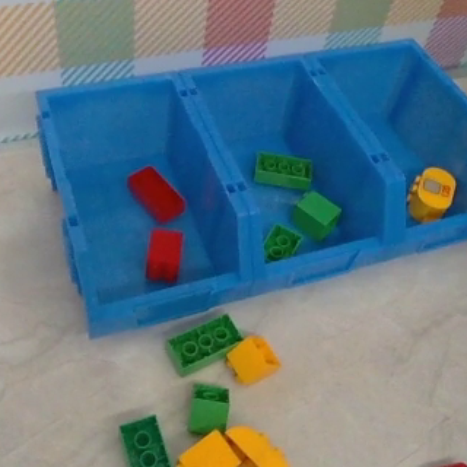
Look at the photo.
If the column index for the green brick at (314, 215) were accidentally copied from the green lego at (146, 453), would it be too small or too large, with columns numbered left to right?

too small

If the green lego at (146, 453) were pushed straight toward the green brick at (314, 215), which way would it move from the camera's view, right or left?

right

In standard image coordinates, where y grows downward, which of the green lego at (146, 453) or the green brick at (314, 215) has the larger y value?

the green lego

